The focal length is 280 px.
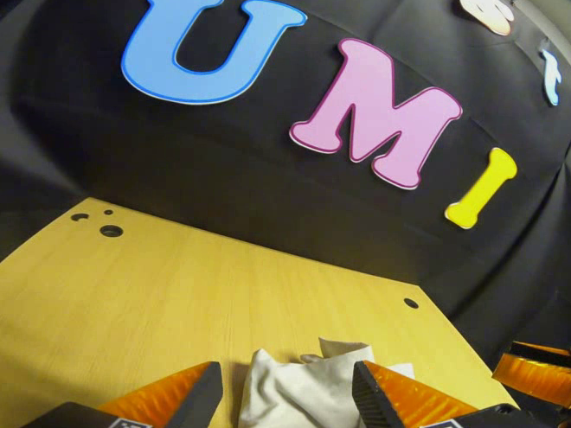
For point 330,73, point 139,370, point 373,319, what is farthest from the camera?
point 373,319

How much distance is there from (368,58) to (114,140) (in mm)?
544

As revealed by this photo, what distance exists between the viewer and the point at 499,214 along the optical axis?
0.708 metres

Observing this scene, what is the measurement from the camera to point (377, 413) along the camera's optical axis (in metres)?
0.077

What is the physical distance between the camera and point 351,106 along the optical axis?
500mm

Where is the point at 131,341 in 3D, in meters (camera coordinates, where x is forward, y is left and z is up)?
(0.296, 0.212, -0.191)

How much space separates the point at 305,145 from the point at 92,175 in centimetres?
49.2

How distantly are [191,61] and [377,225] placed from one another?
1.916 ft

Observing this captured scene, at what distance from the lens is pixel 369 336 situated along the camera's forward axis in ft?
1.699

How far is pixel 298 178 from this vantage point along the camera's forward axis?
588mm

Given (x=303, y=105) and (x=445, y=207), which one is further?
(x=445, y=207)

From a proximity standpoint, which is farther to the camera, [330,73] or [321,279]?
[321,279]

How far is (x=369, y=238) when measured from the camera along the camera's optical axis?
0.685 metres

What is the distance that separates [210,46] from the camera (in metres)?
0.396

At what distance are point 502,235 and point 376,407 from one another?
100.0 centimetres

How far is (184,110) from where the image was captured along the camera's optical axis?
47.4 centimetres

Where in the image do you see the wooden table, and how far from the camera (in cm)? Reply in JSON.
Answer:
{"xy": [100, 308], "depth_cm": 32.5}

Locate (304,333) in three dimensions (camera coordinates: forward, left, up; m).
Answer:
(0.466, -0.034, -0.249)
